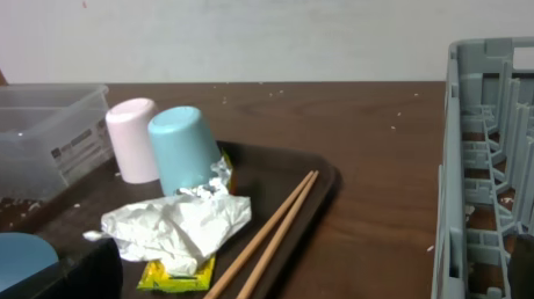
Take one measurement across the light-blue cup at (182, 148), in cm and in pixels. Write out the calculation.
Physical size ≈ 6.0 cm
Opposite edges: (156, 155), (215, 141)
Size in the image = √((215 - 156)² + (155 - 141)²) = 61 px
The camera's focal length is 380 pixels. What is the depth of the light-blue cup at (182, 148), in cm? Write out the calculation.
Depth = focal length · physical size / size in the image = 380 · 6.0 / 61 = 37.4 cm
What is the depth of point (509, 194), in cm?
34.9
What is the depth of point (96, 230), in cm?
38.3
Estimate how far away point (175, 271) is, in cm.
29.7
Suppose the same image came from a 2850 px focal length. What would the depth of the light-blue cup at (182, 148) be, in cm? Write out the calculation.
Depth = focal length · physical size / size in the image = 2850 · 6.0 / 61 = 280.3 cm
